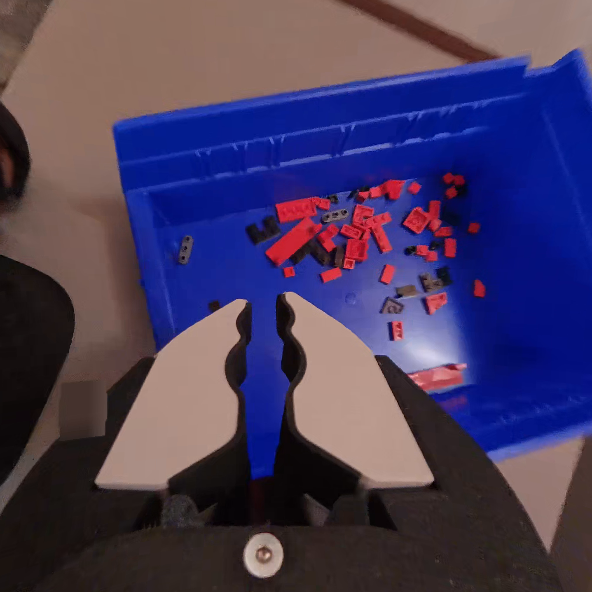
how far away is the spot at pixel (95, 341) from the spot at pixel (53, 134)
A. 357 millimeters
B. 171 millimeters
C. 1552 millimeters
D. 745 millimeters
B
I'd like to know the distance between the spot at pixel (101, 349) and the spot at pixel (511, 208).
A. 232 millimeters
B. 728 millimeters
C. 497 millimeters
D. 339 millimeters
D
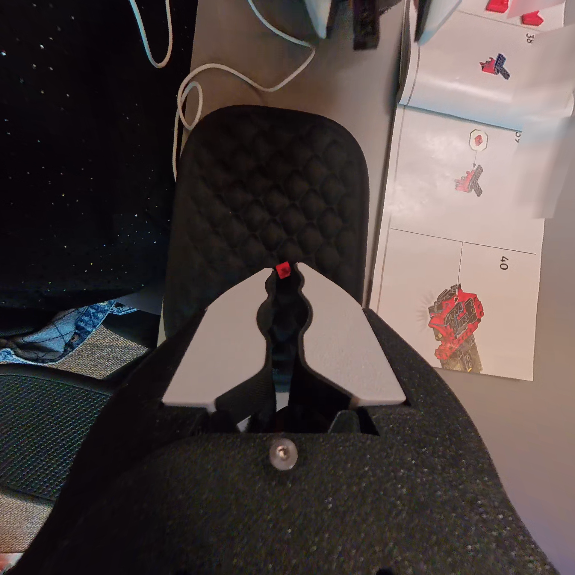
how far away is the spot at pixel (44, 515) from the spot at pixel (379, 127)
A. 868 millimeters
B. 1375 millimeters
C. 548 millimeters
B
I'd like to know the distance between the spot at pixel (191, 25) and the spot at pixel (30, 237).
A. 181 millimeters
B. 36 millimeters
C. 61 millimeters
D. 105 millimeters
A
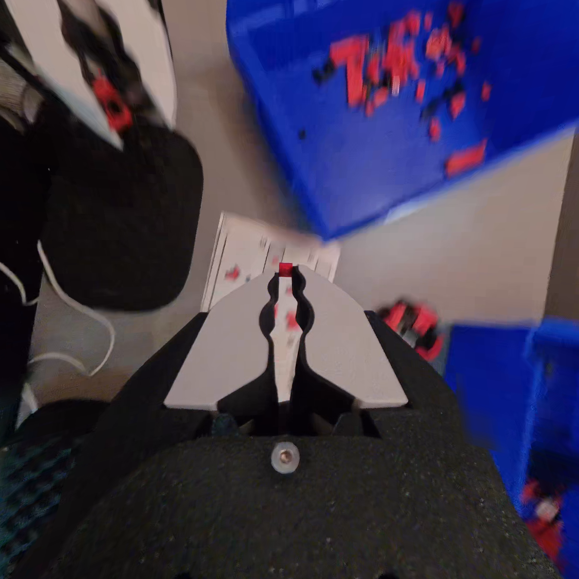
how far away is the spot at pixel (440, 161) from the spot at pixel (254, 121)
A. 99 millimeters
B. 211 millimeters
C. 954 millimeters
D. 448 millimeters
B
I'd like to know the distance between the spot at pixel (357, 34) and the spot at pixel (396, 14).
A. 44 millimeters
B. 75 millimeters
A
